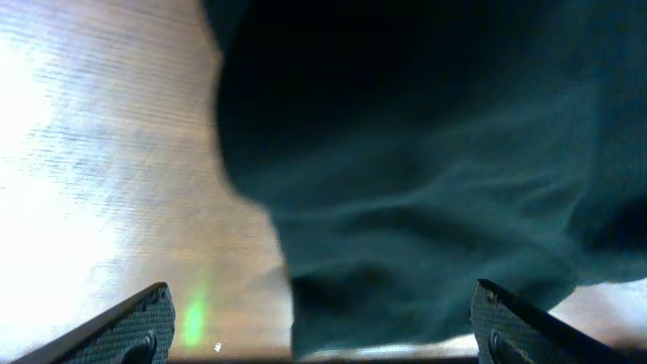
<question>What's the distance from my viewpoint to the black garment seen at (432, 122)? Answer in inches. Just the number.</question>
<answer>4.1</answer>
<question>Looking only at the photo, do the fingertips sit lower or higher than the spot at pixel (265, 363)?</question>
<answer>higher</answer>
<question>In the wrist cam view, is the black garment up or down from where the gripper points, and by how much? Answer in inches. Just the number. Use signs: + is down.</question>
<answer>-1.7</answer>
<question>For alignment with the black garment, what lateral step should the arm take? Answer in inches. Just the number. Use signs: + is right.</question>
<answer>1.4</answer>
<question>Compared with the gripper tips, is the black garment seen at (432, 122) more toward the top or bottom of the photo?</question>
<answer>top</answer>
